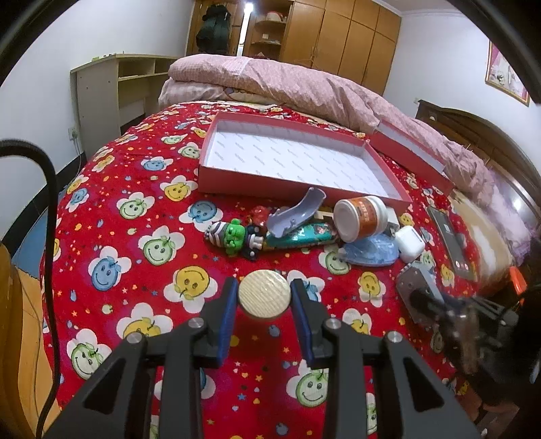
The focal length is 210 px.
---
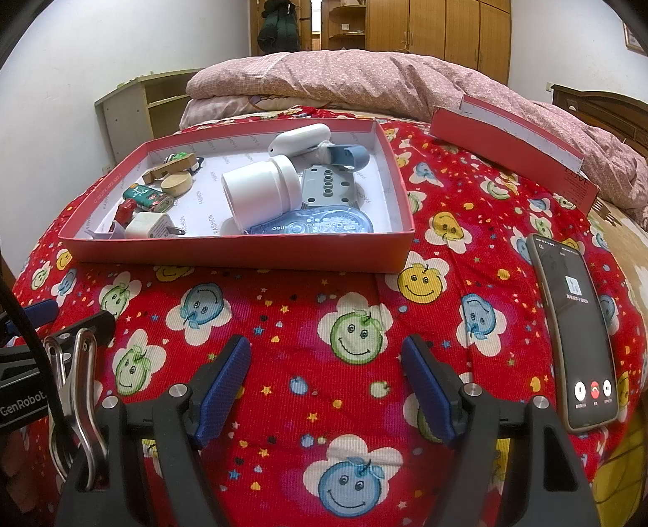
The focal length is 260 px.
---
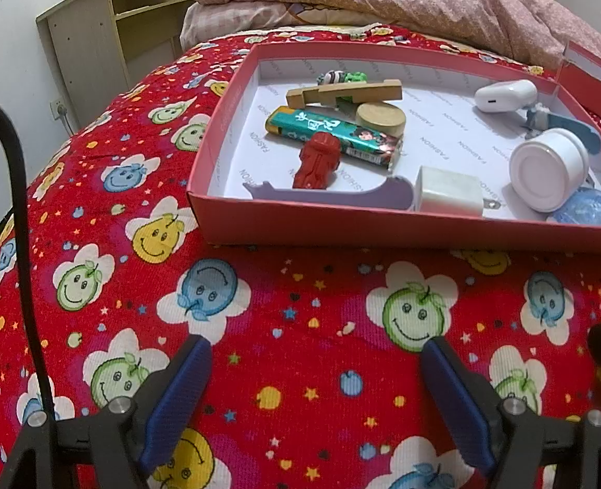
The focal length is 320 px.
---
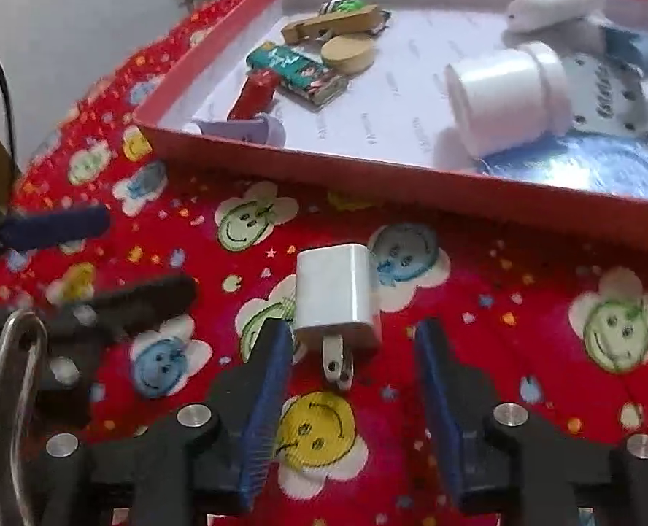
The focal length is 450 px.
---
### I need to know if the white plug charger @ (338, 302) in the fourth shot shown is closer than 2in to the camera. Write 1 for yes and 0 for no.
0

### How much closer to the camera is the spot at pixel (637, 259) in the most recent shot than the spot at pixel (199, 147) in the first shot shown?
4.8in

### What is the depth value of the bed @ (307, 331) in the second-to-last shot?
About 4.7in

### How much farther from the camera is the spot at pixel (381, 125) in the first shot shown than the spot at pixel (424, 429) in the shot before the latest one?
17.3in

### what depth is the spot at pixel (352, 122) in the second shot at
About 9.2in

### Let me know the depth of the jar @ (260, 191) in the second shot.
About 5.5in

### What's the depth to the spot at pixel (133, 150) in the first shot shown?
About 9.3in

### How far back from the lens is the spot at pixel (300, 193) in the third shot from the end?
About 5.9in

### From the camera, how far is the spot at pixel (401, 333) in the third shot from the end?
About 4.7in

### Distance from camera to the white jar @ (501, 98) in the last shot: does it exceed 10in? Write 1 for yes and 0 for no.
0

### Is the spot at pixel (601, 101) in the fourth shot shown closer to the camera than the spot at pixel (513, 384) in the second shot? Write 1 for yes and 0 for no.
0

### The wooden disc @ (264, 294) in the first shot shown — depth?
About 4.4in

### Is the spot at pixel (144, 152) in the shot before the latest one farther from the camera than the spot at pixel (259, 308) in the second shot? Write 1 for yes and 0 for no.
1

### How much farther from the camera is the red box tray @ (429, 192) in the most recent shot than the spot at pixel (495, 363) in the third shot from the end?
2.4in

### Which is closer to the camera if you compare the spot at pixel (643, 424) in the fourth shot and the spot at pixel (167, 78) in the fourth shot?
The spot at pixel (643, 424) in the fourth shot

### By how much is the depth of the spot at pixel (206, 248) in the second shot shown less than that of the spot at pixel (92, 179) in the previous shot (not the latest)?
1.9in

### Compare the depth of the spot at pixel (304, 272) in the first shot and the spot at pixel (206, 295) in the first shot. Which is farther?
The spot at pixel (304, 272) in the first shot

